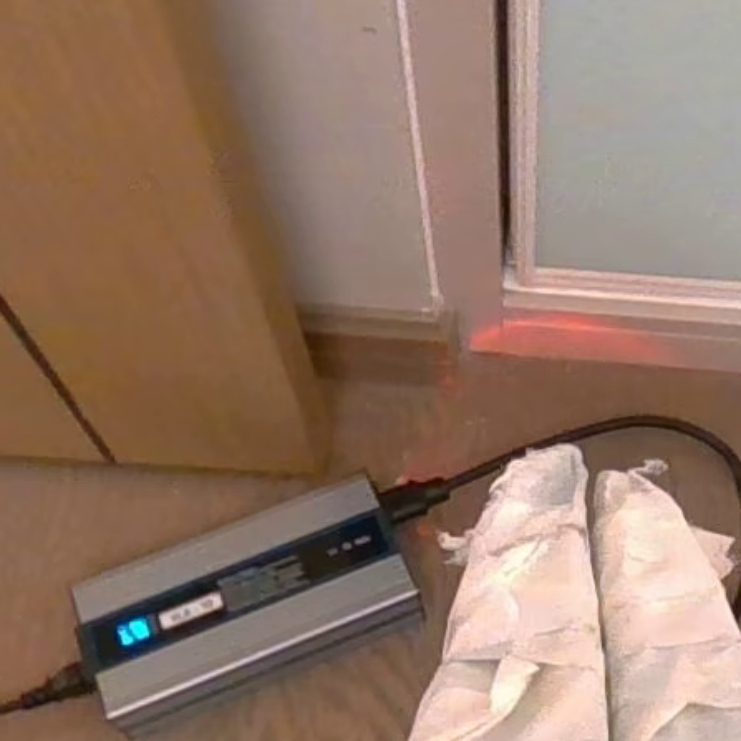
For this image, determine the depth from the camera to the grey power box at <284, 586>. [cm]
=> 73.1
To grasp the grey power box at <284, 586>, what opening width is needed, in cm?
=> 10.7
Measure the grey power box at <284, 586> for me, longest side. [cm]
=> 22.0
